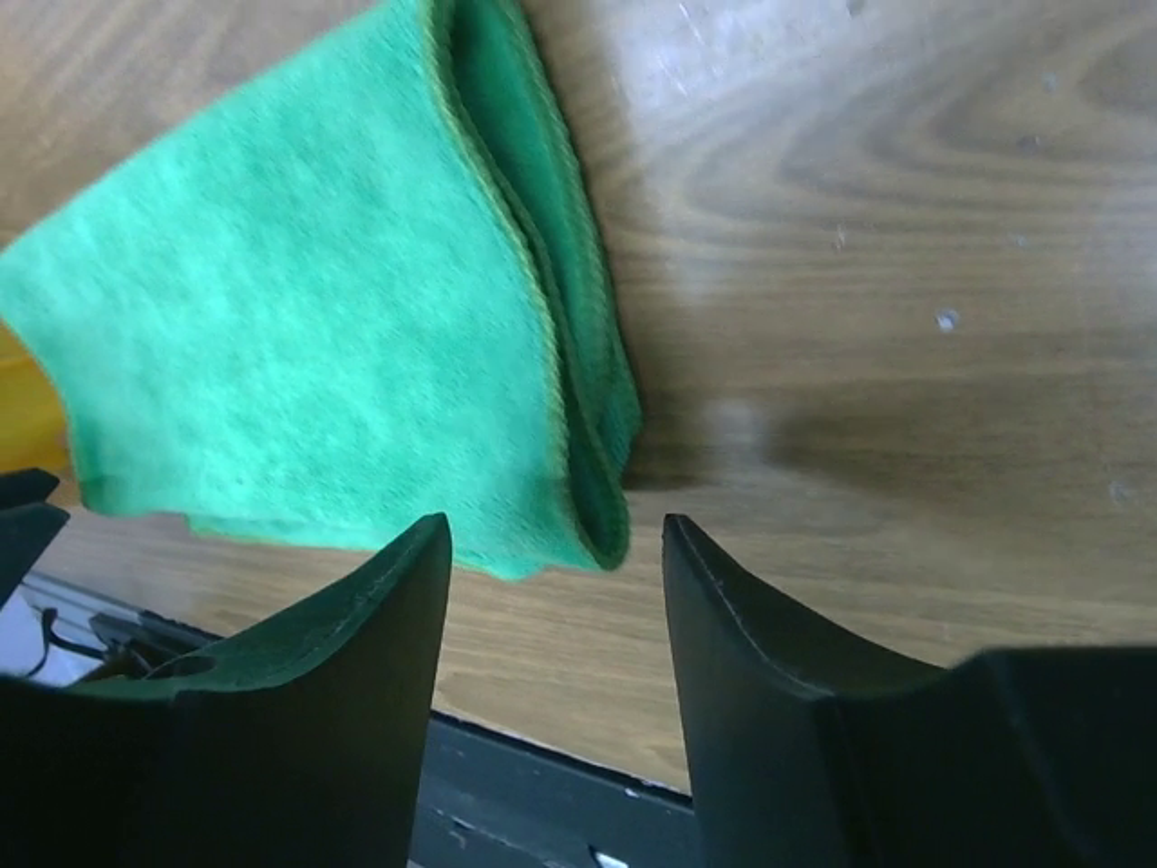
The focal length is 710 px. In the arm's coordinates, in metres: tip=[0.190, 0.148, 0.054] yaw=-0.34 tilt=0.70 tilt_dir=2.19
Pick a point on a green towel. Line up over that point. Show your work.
Green towel: pixel (319, 324)
Going straight down, the gripper lands at: (609, 486)
Offset right in the image ≈ -0.099 m
Offset up in the image ≈ 0.021 m
Image right, in the arm's axes = (cos(yaw), sin(yaw)) = (cos(-0.34), sin(-0.34)) = (0.943, -0.333)
Image up, in the arm's axes = (-sin(yaw), cos(yaw)) = (0.333, 0.943)
Move = offset right × image right + offset up × image up = -0.099 × (0.943, -0.333) + 0.021 × (0.333, 0.943) = (-0.086, 0.053) m
Goal = tip + move = (0.190, 0.148) + (-0.086, 0.053) = (0.104, 0.201) m
Length of the move = √((-0.086)² + 0.053²) = 0.101 m
Lined up already (within 0.02 m)? 0.101 ≥ 0.02, so no
